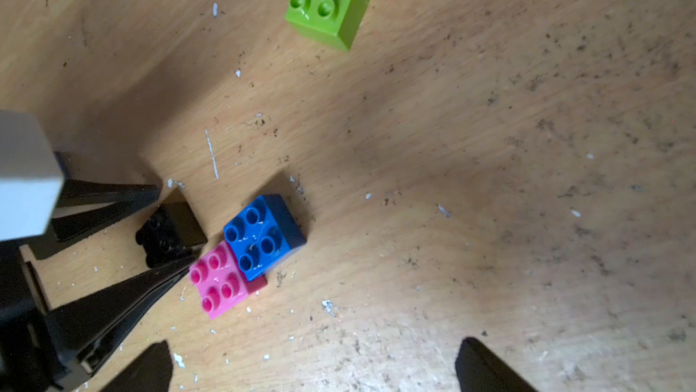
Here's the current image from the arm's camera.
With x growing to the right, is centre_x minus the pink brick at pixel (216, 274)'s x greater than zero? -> Yes
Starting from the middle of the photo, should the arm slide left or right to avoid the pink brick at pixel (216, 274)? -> Right
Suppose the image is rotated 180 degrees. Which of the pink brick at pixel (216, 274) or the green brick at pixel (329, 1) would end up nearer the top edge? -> The pink brick
